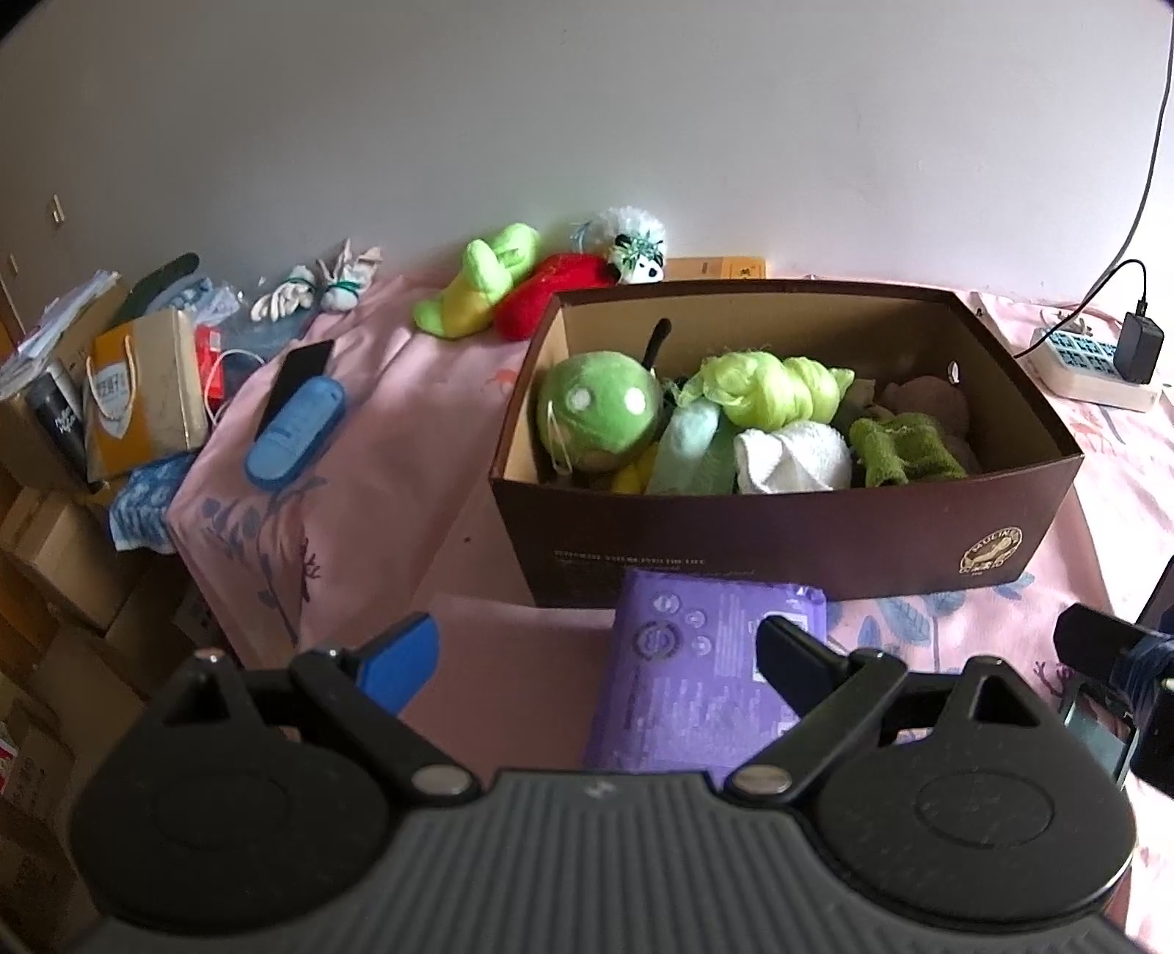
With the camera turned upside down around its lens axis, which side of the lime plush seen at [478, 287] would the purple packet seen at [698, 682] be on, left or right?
left
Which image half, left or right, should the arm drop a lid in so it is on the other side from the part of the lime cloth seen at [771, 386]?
left
